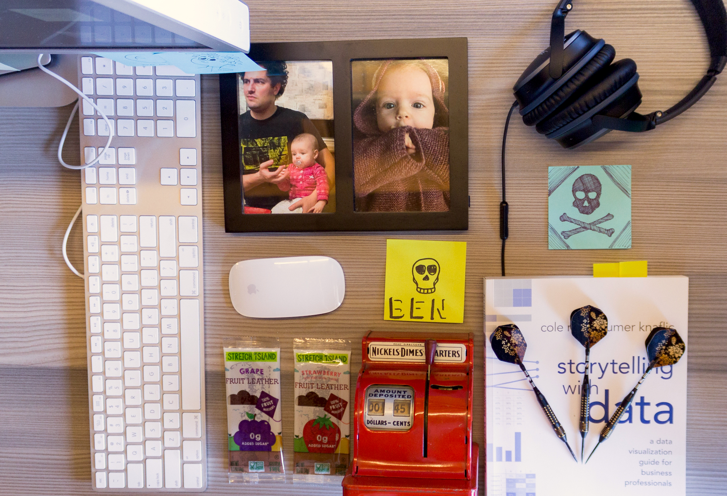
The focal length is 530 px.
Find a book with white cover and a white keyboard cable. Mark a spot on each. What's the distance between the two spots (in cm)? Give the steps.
Book with white cover: pixel (611, 381), depth ≈ 49.1 cm
White keyboard cable: pixel (62, 150), depth ≈ 51.8 cm
Difference across the image ≈ 56.9 cm
Depth difference = 51.8 − 49.1 = 2.7 cm
Distance = √(difference across the image² + depth difference²) = √(56.9² + 2.7²) = 57.0 cm
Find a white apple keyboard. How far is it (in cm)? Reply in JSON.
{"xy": [142, 278], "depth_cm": 50.8}
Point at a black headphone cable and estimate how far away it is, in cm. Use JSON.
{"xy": [504, 203], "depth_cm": 49.6}
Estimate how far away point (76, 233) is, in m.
0.52
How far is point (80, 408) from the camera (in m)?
0.53
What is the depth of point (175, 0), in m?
0.34
